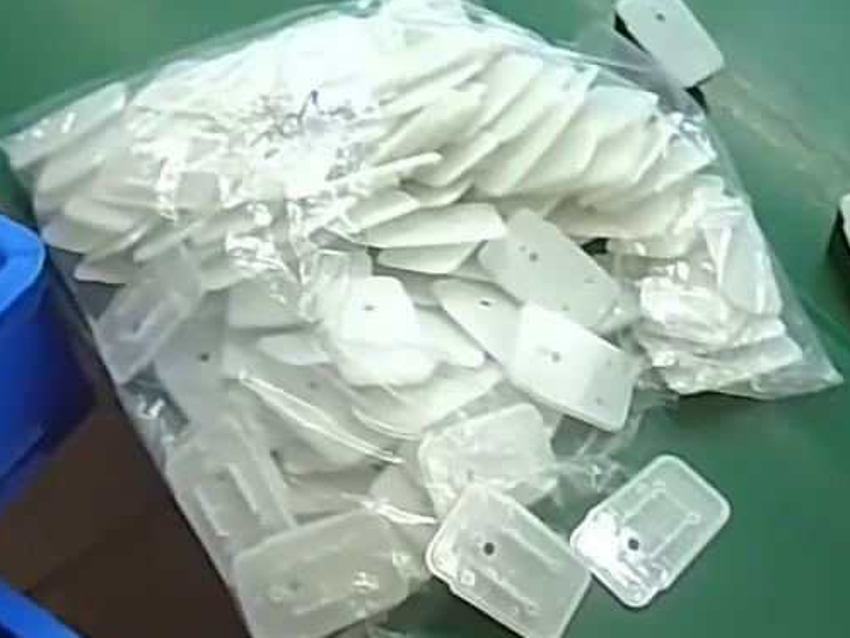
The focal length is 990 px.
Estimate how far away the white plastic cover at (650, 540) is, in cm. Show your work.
Edge pixels: (700, 475), (597, 580)
Real size: about 6.7 cm
Size in the image = sqrt((700 - 597)^2 + (580 - 475)^2) = 147 px
Distance = focal length * real size / size in the image = 990 * 6.7 / 147 = 45.1 cm
